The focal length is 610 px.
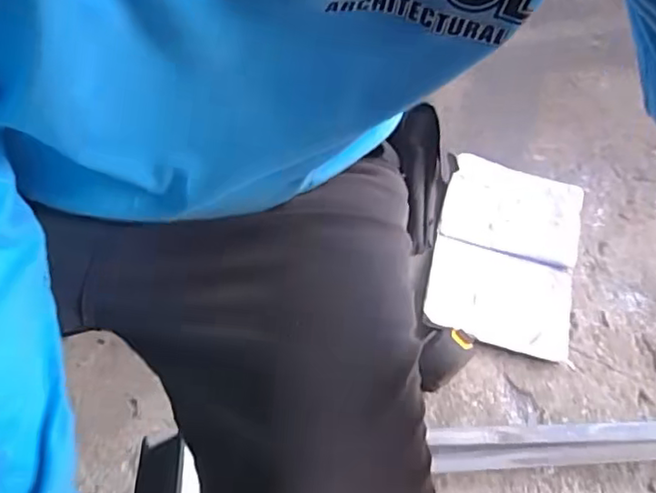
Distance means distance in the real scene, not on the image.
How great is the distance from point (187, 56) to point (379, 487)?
0.24m

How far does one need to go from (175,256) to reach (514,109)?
2.500 ft

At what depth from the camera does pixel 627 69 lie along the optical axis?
106.2 centimetres

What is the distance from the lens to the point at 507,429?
78.0 cm

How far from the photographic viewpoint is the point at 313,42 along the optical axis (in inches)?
11.82

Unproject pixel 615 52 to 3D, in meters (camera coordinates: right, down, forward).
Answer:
(0.502, -0.339, 1.069)

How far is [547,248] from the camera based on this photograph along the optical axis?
35.23 inches

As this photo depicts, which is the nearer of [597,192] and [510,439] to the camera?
[510,439]

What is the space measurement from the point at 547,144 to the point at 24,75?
0.89 metres

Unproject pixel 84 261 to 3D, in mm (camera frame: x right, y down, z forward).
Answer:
(-161, 10, 405)

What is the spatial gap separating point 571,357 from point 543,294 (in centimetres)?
9.4

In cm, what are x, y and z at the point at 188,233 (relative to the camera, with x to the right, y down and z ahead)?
(-9.2, -0.9, 40.5)

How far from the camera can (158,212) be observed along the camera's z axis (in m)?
0.39

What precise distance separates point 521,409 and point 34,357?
63.6 cm

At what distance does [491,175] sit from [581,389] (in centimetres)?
34.0

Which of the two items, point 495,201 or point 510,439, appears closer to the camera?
point 510,439

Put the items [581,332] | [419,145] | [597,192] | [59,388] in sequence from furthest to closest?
[597,192]
[581,332]
[419,145]
[59,388]

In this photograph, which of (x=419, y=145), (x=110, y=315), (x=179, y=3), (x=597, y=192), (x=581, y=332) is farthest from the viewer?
(x=597, y=192)

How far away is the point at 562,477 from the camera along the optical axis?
772mm

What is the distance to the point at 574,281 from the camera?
34.58 inches

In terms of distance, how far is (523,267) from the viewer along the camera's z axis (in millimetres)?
876

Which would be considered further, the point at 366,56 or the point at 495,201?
the point at 495,201

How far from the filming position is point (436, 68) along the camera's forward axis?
1.009ft
